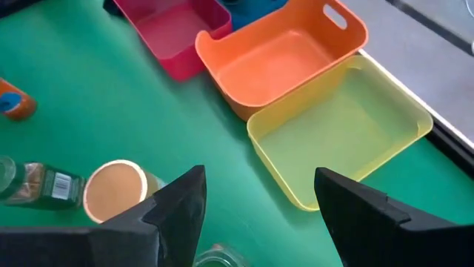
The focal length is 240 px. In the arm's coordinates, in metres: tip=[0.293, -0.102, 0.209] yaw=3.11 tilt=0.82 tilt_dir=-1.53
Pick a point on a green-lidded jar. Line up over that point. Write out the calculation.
Green-lidded jar: pixel (38, 186)
Going straight down, the gripper lands at: (261, 226)
Offset right in the image: about -0.237 m
Offset up in the image: about 0.032 m
Image right, in the arm's axes = (cos(yaw), sin(yaw)) = (cos(3.11), sin(3.11)) = (-1.000, 0.032)
Image up, in the arm's axes = (-sin(yaw), cos(yaw)) = (-0.032, -1.000)
Move = offset right * image right + offset up * image up = -0.237 * (-1.000, 0.032) + 0.032 * (-0.032, -1.000) = (0.236, -0.040) m
Goal = tip + move = (0.293, -0.102) + (0.236, -0.040) = (0.529, -0.142) m
Distance to move = sqrt(0.236^2 + (-0.040)^2) = 0.239 m
Lined up to begin with (within 0.02 m)? 0.239 >= 0.02, so no
